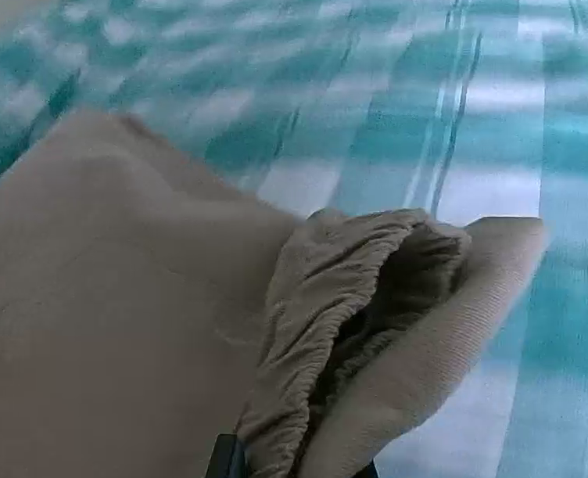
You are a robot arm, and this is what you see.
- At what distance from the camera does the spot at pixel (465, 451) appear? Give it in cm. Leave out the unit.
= 22.2
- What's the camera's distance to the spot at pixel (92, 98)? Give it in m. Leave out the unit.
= 0.798
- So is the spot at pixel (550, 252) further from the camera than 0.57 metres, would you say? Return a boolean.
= False
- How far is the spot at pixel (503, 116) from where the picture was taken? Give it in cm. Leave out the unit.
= 39.7
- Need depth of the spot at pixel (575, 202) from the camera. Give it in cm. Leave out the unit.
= 30.9
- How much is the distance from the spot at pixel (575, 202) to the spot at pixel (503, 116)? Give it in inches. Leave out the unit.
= 4.8
